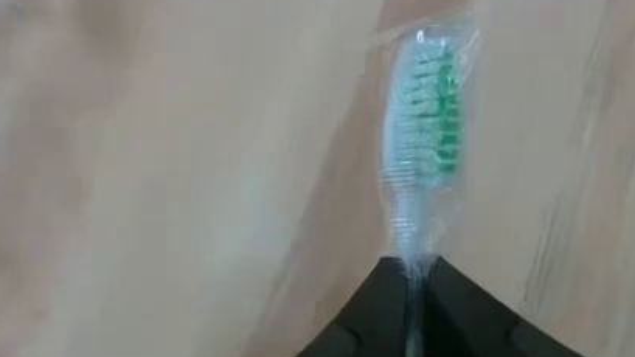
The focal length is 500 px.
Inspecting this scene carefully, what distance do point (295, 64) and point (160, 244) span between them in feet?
0.23

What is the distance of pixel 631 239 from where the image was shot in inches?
5.69

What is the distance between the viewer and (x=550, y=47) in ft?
0.53

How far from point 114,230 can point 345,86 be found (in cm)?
8.5

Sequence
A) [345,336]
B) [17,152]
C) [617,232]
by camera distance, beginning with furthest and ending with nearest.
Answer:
1. [17,152]
2. [617,232]
3. [345,336]

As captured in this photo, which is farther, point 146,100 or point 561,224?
point 146,100

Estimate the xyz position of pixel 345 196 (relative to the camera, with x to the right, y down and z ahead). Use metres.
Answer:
(0.009, 0.006, 0.156)

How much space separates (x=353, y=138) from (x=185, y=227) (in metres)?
0.06

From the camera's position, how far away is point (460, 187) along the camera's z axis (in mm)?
153

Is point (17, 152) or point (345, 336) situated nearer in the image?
point (345, 336)

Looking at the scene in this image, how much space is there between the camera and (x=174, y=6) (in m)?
0.17

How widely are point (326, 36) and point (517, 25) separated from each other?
6.4cm

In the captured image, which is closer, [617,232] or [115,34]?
[617,232]

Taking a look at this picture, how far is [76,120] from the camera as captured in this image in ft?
0.55

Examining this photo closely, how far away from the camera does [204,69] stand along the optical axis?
0.17 meters

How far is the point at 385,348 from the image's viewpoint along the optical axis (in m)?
0.07

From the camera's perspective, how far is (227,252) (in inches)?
6.10

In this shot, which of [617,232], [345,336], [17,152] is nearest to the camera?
[345,336]

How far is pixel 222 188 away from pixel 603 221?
118 mm

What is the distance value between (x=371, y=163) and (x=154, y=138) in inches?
2.73

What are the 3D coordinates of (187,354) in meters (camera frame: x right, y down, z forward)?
(-0.037, 0.051, 0.149)

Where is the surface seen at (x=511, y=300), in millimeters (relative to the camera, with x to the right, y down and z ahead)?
(58, 36, 144)

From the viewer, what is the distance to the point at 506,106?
15.7 cm
